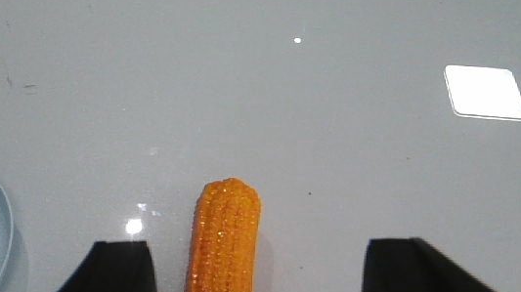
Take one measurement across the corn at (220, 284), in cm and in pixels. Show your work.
Real span ≈ 4.1 cm
Edge pixels: (186, 281), (253, 288)
Apparent span = sqrt((253 - 186)^2 + (288 - 281)^2) = 67 px
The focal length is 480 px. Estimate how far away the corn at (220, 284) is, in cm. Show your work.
Depth = focal length * real span / apparent span = 480 * 4.1 / 67 = 29.4 cm
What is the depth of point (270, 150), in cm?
40.9
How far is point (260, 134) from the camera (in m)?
0.421
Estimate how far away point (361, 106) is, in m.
0.446
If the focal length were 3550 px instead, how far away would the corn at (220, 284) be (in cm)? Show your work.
Depth = focal length * real span / apparent span = 3550 * 4.1 / 67 = 217.2 cm
